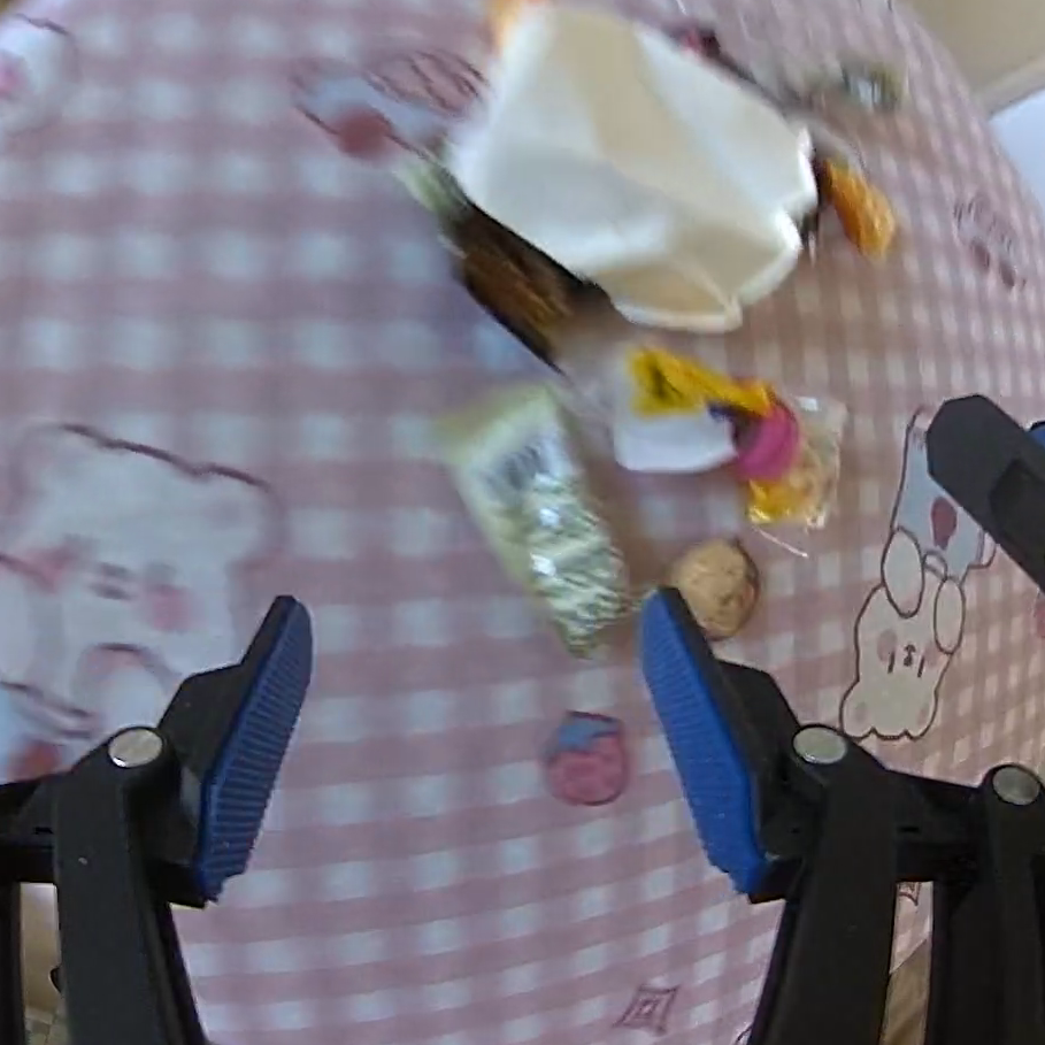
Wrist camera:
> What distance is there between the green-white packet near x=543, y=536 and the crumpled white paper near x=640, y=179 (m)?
0.098 meters.
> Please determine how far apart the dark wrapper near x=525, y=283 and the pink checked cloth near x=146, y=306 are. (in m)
0.100 meters.
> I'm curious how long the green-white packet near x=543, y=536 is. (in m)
0.074 meters.
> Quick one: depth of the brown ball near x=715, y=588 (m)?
0.202 meters.
